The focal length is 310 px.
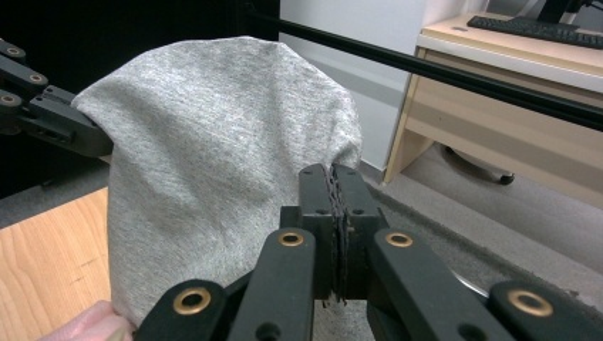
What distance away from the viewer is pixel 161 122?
166mm

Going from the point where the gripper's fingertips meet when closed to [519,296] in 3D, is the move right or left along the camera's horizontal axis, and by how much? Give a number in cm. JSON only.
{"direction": "right", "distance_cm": 3.0}

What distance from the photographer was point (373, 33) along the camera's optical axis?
123.4 cm

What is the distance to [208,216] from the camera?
17.4cm

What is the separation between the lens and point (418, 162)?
1702 millimetres

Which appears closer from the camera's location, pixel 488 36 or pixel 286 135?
pixel 286 135

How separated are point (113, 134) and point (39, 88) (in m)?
0.047

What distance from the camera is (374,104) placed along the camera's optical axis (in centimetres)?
138.1

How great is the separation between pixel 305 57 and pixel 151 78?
147.0cm

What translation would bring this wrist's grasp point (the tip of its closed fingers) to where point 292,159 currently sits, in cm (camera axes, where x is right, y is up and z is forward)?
(-1.3, 1.1, 3.1)

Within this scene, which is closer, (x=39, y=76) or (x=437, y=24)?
(x=39, y=76)

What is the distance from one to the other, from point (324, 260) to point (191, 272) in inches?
4.79

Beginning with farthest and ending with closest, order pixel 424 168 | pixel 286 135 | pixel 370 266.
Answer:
pixel 424 168 > pixel 286 135 > pixel 370 266

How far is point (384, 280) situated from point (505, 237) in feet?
4.951

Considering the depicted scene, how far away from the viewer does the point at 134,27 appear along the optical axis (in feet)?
3.906

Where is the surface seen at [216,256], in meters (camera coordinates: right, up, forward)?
(-0.046, -0.047, 0.169)

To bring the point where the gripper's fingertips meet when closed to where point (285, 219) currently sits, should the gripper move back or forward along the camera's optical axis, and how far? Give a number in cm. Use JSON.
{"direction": "back", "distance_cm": 2.2}

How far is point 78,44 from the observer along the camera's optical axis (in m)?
1.100

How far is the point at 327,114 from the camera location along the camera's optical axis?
14.8 centimetres

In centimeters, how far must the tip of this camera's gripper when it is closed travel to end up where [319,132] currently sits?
4.0

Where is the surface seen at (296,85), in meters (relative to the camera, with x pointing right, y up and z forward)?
(-0.002, 0.044, 0.161)

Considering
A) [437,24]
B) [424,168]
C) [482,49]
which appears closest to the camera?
[482,49]

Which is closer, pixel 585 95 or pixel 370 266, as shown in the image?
pixel 370 266

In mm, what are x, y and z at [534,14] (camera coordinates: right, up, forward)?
(1019, 680, 1341)

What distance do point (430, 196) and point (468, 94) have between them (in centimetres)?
53.3

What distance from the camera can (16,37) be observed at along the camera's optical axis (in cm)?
97.1

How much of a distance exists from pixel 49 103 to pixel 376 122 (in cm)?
135.6
